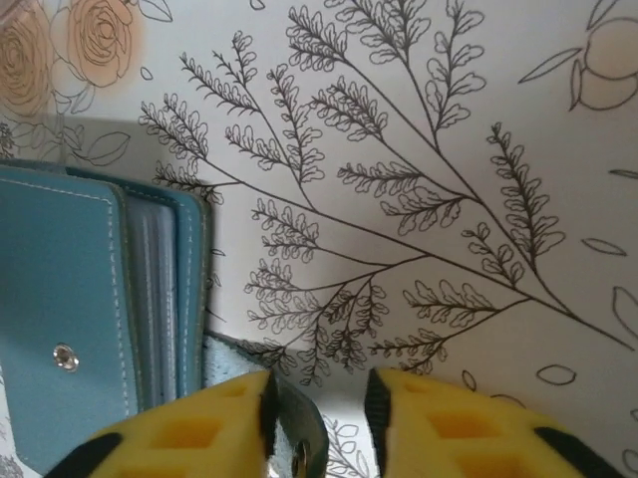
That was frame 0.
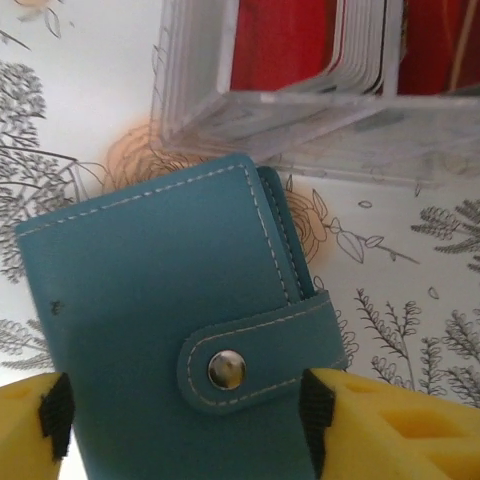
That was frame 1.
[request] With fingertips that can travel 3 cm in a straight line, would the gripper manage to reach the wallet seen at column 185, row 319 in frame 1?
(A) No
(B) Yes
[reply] B
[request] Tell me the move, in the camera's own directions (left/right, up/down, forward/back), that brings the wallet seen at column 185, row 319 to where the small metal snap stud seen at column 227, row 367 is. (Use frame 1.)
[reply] 1.0 cm right, 1.1 cm down, 0.4 cm back
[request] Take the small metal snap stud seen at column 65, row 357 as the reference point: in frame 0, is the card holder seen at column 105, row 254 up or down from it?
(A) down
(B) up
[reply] B
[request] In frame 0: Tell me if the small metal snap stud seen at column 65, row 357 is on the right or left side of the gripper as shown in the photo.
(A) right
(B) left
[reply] B
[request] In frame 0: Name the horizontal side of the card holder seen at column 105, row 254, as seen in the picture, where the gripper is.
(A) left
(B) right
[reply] B
